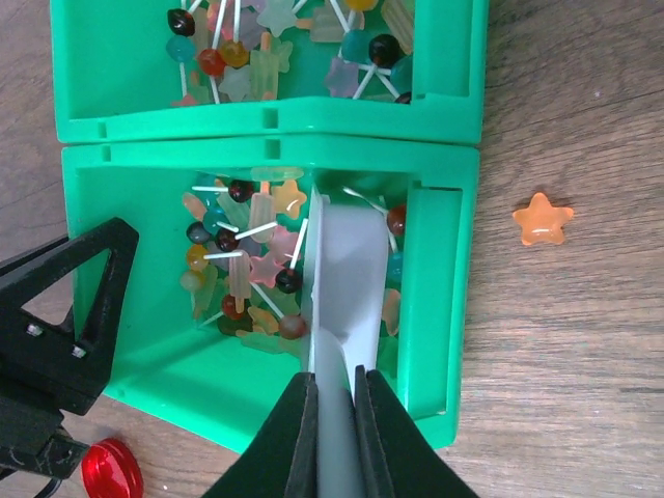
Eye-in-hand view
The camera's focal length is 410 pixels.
What distance separates the spot at pixel 576,21 from the camera? No need to be exact. Don't use digits. fifteen centimetres
how far the spot at pixel 243,337 from the spot at pixel 166,249
No need to be exact. Don't use digits. seven centimetres
The spot at pixel 366,153 or the spot at pixel 243,337, farther from camera? the spot at pixel 243,337
Give the depth of the spot at pixel 362,16 relative to the camera. No need to be exact. Don't use digits. nineteen centimetres
How far away from the viewer does the spot at pixel 147,182 sit? No need to be exact. Don't use digits. twenty-two centimetres
Do you think the spot at pixel 524,466 or the spot at pixel 166,249 is closer to the camera? the spot at pixel 524,466
